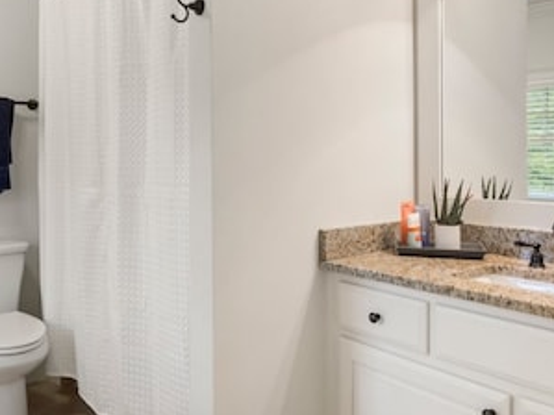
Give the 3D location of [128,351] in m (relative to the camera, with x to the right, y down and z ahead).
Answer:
(-0.54, 0.51, 1.98)

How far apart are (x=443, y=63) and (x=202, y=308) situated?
1.28 metres

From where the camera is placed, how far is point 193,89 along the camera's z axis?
5.10 ft

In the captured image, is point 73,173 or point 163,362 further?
point 73,173

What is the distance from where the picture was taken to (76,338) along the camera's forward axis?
226cm

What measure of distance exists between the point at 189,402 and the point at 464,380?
0.78 meters

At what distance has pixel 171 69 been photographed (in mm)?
1736

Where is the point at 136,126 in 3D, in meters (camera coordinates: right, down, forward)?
(-0.50, -0.29, 1.90)

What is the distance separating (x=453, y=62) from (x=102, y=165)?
54.5 inches

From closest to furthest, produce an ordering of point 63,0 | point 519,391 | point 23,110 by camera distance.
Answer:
point 519,391 → point 63,0 → point 23,110

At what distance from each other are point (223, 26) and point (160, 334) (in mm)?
1025

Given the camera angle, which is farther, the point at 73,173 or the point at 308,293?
the point at 73,173

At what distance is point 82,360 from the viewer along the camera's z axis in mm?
2224

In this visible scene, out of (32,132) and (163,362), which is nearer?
(163,362)

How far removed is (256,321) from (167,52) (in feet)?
2.93

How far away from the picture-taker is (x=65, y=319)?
2.34 m

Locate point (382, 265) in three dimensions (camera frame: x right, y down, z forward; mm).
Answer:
(321, 177, 1777)

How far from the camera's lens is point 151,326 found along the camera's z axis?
6.23 ft

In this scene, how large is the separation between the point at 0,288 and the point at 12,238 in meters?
0.29

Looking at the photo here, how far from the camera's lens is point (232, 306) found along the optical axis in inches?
62.9

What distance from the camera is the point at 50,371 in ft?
7.84

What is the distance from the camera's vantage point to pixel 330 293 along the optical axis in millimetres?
1873

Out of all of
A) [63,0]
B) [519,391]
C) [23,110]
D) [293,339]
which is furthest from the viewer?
[23,110]
